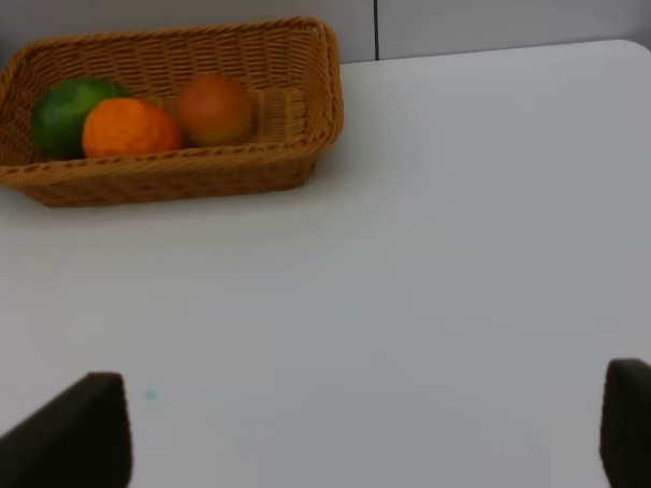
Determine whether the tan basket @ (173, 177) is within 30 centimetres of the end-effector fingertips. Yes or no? no
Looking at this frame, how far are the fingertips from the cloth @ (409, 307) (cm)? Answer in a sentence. This photo doesn't show any cloth.
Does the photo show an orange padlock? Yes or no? no
